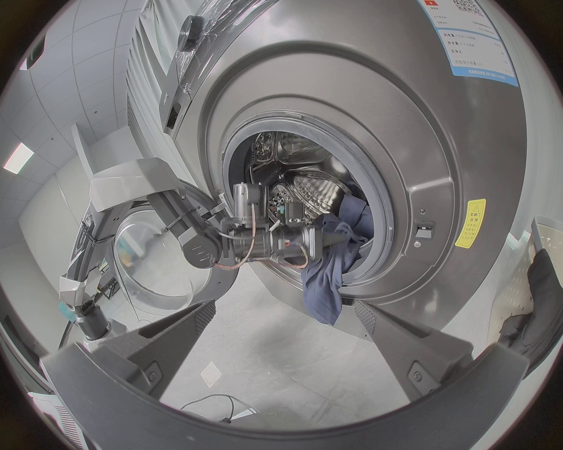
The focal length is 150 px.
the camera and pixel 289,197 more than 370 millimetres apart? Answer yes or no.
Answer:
Yes
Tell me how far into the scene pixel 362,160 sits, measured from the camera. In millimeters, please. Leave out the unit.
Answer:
126
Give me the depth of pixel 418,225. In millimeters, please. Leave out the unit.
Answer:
126
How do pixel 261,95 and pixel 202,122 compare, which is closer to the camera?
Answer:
pixel 261,95
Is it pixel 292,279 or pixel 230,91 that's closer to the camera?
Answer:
pixel 230,91
